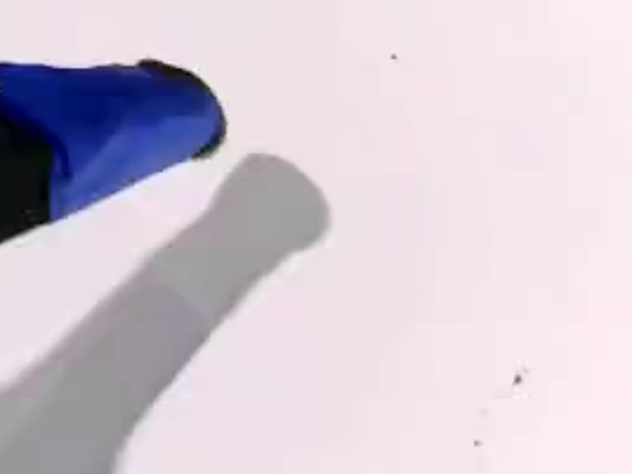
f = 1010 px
[request] depth of the spot at pixel (x=284, y=439)
(Unit: centimetres) A rough figure will do.
[reply] about 12 centimeters
[request] Guess how far the spot at pixel (x=553, y=50) is from the lens. (Unit: centimetres) A rough figure will do.
[reply] about 14 centimeters
[request] Work out how far the spot at pixel (x=576, y=156) is from the spot at pixel (x=553, y=50). (Unit: centimetres) A rough figure will do.
[reply] about 2 centimeters
